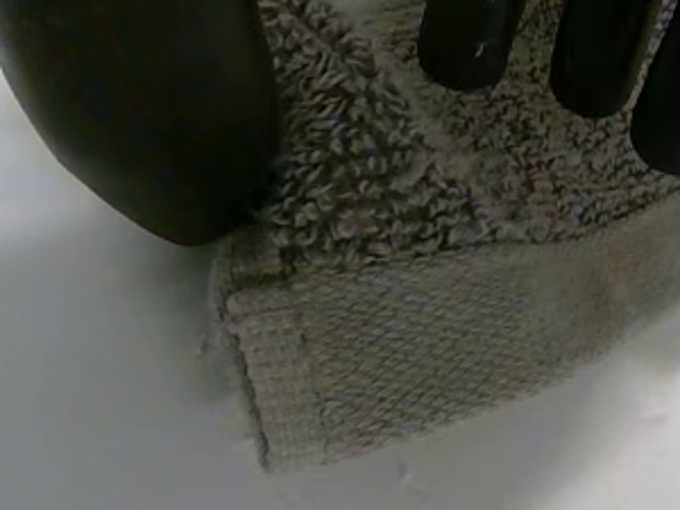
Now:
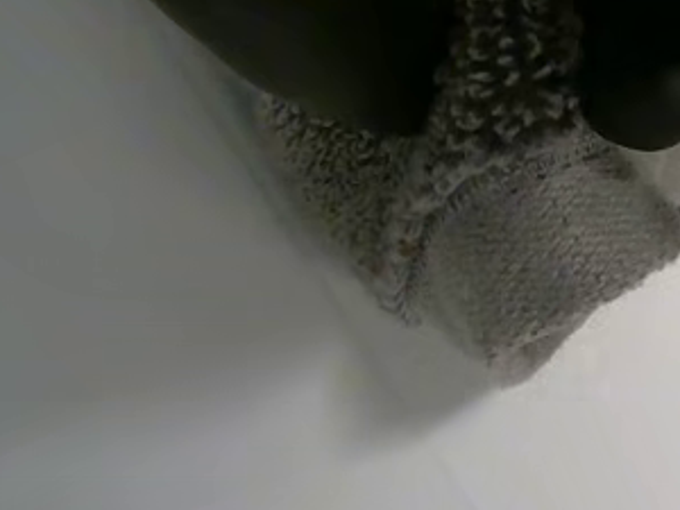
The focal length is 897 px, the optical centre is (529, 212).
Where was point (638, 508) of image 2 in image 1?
out of view
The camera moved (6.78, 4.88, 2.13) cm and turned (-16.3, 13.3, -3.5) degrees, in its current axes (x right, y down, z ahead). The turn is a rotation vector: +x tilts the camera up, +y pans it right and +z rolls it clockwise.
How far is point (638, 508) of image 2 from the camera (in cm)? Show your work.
Same point in image 1: out of view, so can't triangulate
Depth ≈ 18.4 cm
